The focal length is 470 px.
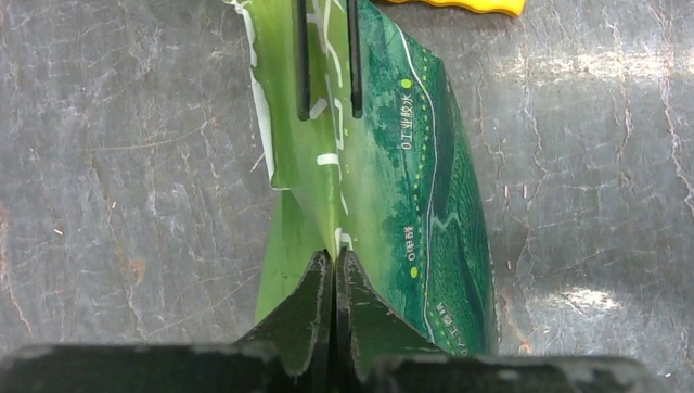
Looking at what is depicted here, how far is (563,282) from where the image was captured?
0.319 meters

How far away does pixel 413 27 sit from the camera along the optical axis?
34.6cm

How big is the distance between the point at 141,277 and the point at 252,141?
0.153 metres

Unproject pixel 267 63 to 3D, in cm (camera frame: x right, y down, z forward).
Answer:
(-2.7, -4.5, 15.7)

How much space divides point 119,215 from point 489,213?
30.7 cm

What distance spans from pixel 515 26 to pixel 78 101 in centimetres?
37.1

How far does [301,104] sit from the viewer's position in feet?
0.465

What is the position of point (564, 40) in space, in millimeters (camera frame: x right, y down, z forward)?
(149, -107, 322)

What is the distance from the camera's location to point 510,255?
0.327 metres

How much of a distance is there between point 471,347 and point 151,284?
287mm

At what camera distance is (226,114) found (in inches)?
15.02

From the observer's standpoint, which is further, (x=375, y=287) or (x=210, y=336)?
(x=210, y=336)

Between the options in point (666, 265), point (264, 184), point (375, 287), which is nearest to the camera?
point (375, 287)

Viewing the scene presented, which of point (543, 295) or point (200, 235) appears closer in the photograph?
point (543, 295)

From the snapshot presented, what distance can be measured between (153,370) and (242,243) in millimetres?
351

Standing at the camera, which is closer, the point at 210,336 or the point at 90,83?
the point at 210,336

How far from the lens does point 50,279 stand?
0.421m

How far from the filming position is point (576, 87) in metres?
0.319

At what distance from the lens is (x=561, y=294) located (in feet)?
1.046

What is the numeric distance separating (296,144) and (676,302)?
11.37 inches

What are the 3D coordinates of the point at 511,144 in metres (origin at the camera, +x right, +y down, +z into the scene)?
(0.115, -0.036, 0.328)

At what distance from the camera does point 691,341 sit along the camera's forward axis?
0.985 ft

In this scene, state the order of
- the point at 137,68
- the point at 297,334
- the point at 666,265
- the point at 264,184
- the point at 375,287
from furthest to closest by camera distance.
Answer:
the point at 137,68, the point at 264,184, the point at 666,265, the point at 375,287, the point at 297,334
